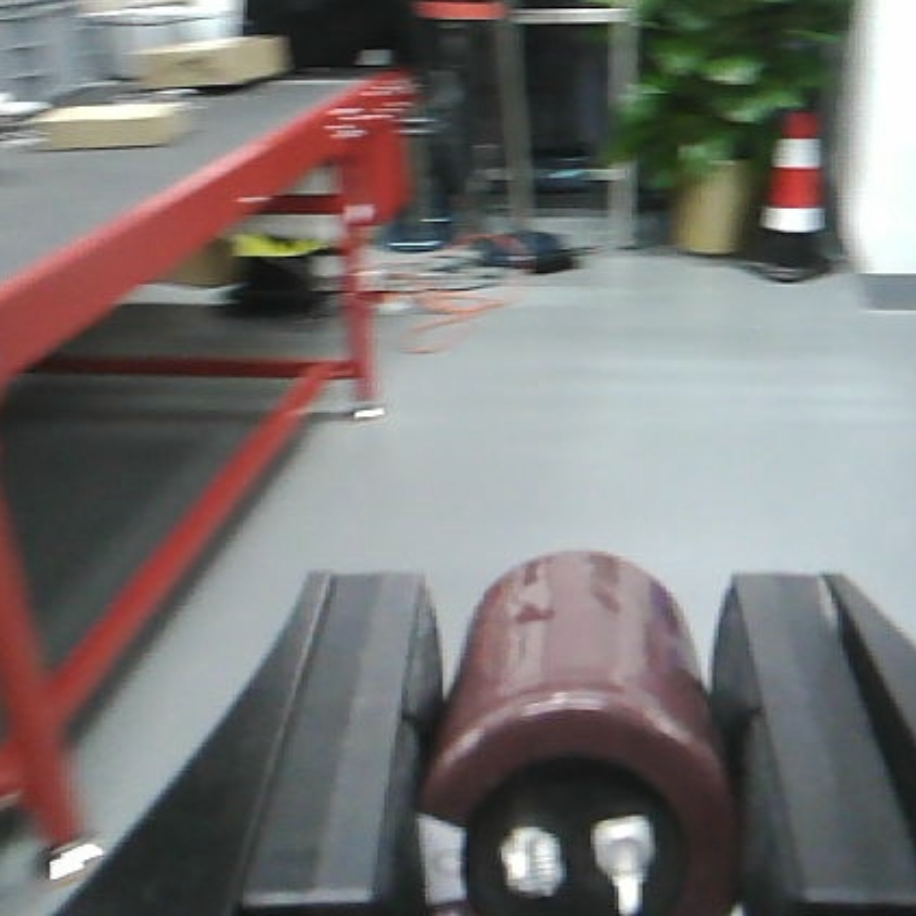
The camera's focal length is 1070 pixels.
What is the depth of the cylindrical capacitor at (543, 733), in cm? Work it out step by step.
Real size ≈ 2.2 cm
Endpoints: (437, 733), (717, 733)
Size in pixels = 717 - 437 = 280 px
Depth = focal length × real size / size in pixels = 1070 × 2.2 / 280 = 8.4 cm
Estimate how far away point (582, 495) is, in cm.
221.9
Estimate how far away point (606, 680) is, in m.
0.092
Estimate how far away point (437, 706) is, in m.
0.104
